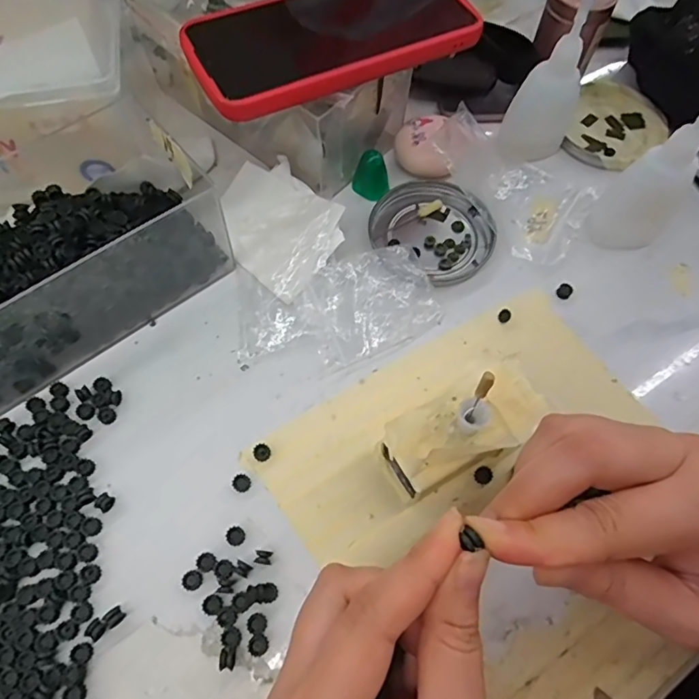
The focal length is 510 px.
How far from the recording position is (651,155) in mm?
285

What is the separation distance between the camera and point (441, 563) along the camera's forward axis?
0.162 m

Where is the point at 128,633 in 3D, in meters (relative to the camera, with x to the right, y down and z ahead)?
(-0.101, 0.130, 0.234)

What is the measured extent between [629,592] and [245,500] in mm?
171

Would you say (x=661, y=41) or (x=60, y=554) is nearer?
(x=60, y=554)

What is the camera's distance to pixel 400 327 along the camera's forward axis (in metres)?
0.300

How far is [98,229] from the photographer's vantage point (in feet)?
0.923

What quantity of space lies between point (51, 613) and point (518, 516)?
8.38 inches

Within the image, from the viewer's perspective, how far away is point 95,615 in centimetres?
23.5

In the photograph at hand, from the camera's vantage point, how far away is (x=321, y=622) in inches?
6.70

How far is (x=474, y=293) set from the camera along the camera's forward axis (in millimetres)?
314

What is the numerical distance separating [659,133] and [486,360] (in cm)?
25.1

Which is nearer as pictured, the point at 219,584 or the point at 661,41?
the point at 219,584

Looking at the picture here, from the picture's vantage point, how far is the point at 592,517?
0.547 feet

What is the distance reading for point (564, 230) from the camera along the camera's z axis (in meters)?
0.326

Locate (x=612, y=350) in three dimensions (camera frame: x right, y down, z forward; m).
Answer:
(0.154, 0.001, 0.300)

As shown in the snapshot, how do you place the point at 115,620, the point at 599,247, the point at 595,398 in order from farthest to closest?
the point at 599,247
the point at 595,398
the point at 115,620

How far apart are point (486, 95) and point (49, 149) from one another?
302 millimetres

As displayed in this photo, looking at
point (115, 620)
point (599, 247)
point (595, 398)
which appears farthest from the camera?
point (599, 247)

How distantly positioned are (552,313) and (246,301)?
18.4 cm

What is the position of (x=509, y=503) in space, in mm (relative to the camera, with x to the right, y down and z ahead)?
(55, 53, 177)

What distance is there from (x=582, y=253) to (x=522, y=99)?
0.108 meters

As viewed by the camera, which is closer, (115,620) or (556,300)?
(115,620)
